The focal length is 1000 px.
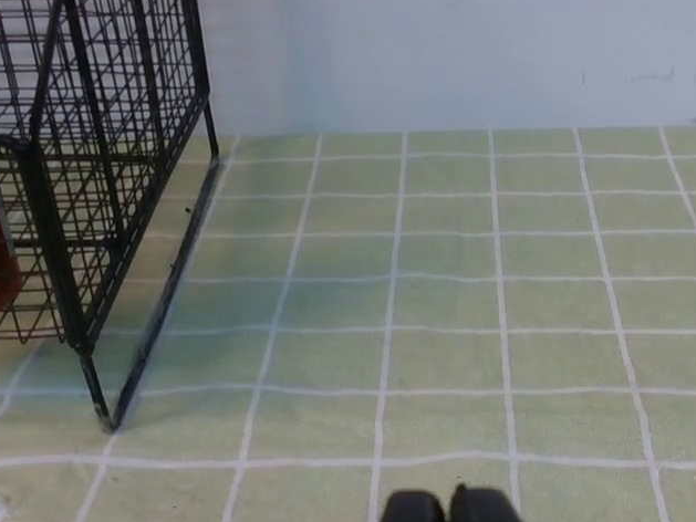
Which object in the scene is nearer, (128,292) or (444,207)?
(128,292)

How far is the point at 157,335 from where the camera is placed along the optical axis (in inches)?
16.91

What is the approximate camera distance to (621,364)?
0.402 meters

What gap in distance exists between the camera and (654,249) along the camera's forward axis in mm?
480

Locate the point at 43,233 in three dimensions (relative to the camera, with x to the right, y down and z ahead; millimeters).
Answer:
(-97, -9, 328)

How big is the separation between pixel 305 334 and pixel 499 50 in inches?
9.45

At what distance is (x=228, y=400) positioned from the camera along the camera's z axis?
1.277 feet

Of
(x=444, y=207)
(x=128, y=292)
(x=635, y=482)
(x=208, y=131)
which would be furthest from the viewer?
(x=208, y=131)

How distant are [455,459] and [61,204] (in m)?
0.270

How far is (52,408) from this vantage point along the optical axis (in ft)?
1.275

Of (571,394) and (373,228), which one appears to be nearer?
(571,394)

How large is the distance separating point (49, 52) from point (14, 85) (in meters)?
0.290

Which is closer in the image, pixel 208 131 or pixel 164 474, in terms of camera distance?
pixel 164 474

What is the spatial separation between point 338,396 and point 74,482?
101 mm

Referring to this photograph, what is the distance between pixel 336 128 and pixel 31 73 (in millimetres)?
182

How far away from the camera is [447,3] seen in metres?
0.567

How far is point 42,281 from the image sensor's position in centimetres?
42.6

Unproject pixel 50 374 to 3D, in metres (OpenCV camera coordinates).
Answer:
(-0.119, 0.046, 0.408)

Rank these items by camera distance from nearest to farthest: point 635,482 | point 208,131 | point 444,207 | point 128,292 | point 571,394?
point 635,482 → point 571,394 → point 128,292 → point 444,207 → point 208,131

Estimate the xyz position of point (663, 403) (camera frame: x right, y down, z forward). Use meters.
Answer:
(0.122, 0.055, 0.381)

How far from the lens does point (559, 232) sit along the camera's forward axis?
1.623ft

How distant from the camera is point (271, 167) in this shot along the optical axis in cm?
56.7

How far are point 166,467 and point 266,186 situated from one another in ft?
0.731
